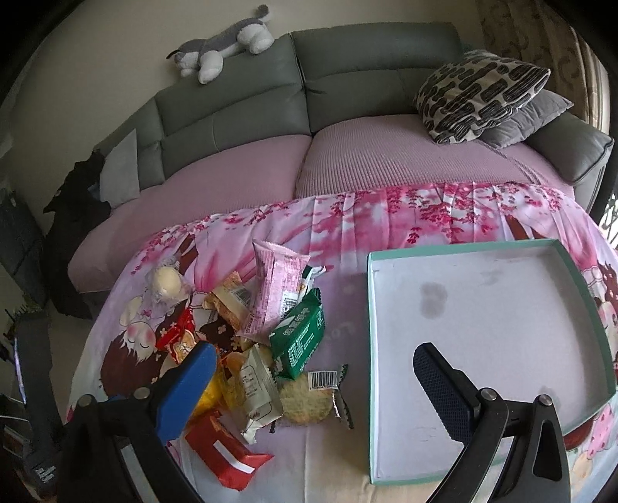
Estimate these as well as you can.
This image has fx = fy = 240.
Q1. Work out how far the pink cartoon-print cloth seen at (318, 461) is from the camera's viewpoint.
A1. Roughly 15.8 cm.

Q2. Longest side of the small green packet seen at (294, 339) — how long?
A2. Best guess, 8.3 cm.

